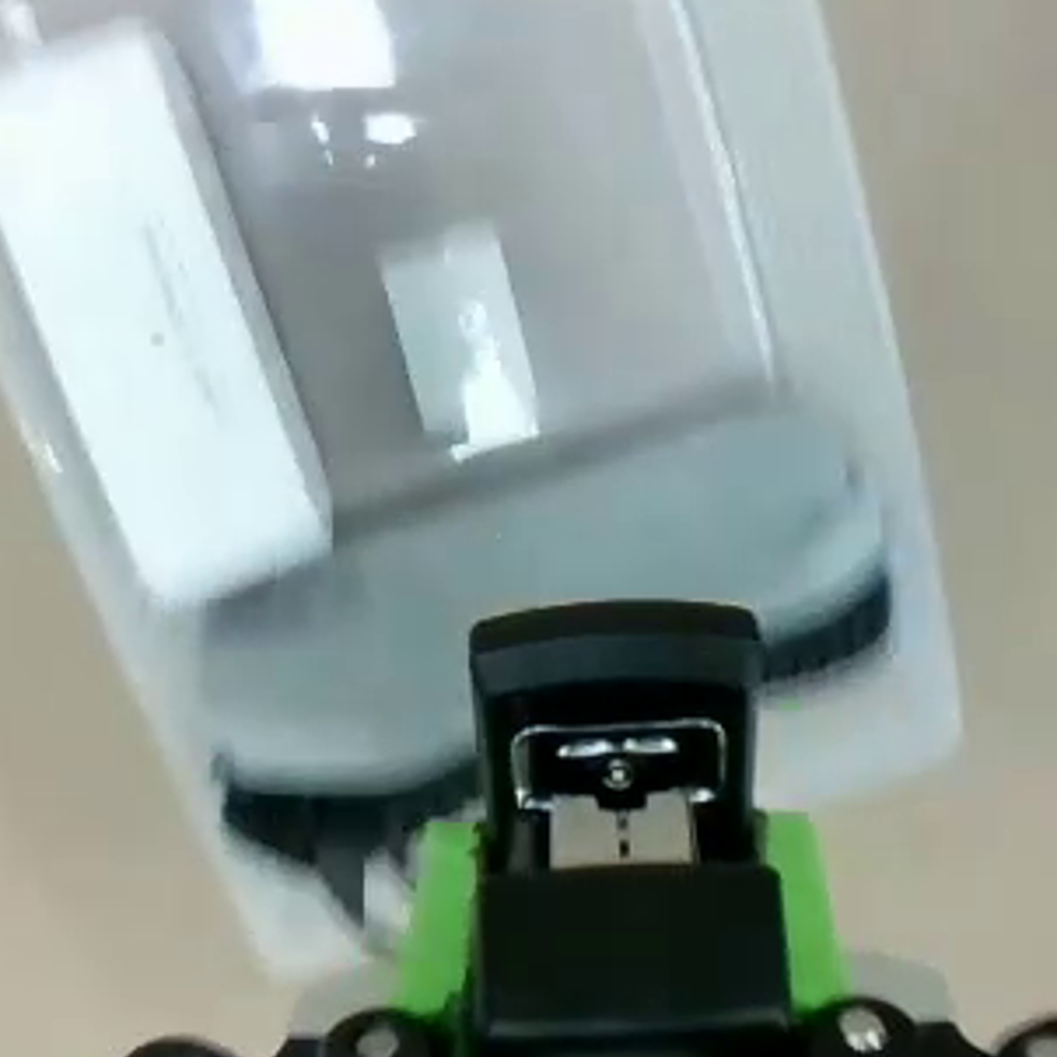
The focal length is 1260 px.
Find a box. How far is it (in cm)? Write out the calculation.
Position in the image: (141, 292)
Opposite edges: (45, 355), (249, 279)
Size in pixels = √((249 - 45)² + (355 - 279)²) = 218 px
Real size ≈ 5.2 cm
Depth = focal length × real size / size in pixels = 1260 × 5.2 / 218 = 30.1 cm
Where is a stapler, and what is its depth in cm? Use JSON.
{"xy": [617, 701], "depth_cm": 14.0}
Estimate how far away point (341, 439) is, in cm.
37.0
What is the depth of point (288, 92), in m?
0.336
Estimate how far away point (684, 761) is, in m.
0.141
